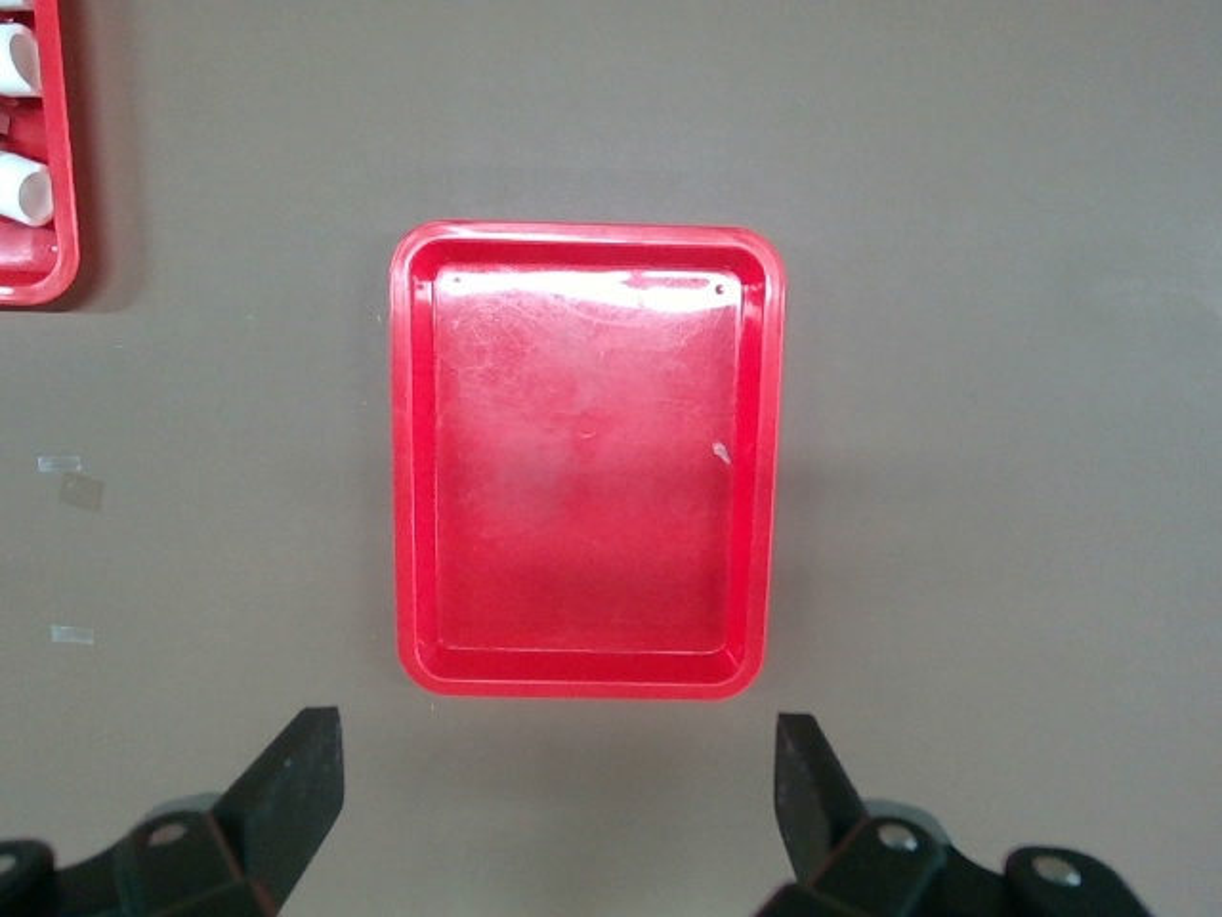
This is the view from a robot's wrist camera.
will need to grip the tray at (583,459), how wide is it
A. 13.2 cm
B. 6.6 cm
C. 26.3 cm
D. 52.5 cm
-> C.
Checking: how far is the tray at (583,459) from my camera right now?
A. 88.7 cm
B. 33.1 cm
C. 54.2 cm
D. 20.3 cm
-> C.
